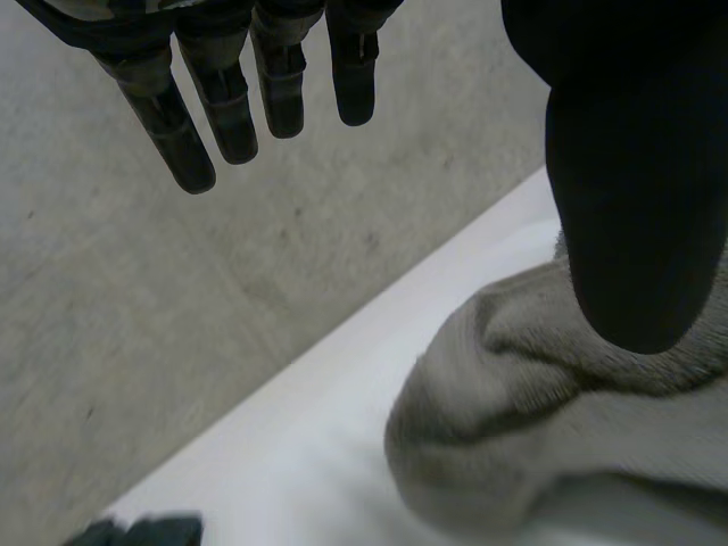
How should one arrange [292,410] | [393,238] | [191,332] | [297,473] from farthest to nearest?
[393,238]
[191,332]
[292,410]
[297,473]

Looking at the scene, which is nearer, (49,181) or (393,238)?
(49,181)

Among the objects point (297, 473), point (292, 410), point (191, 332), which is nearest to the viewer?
point (297, 473)

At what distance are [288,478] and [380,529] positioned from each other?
0.117m

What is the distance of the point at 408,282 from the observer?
25.16 inches

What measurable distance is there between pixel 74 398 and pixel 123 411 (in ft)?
0.172

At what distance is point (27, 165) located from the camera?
490 millimetres

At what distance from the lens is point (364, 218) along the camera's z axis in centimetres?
68.0

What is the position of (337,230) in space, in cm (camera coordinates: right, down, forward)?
(-4.1, -6.8, 65.8)

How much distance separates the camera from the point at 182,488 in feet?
1.389

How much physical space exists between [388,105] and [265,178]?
244 mm

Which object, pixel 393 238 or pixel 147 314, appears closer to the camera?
pixel 147 314

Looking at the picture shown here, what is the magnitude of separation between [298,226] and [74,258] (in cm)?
27.3

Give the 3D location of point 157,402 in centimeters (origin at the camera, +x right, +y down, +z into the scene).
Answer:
(-24.9, 15.1, 53.3)

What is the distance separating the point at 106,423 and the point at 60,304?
145mm

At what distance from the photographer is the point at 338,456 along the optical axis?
313 mm

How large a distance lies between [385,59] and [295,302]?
419 mm

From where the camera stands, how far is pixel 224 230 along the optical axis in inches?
23.00

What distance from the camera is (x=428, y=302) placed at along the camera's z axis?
1.666ft

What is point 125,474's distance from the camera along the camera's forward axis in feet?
1.680

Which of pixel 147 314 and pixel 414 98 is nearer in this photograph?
pixel 147 314

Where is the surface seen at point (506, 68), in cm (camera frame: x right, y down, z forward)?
(26.9, -39.5, 84.3)

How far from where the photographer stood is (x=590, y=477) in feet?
0.615
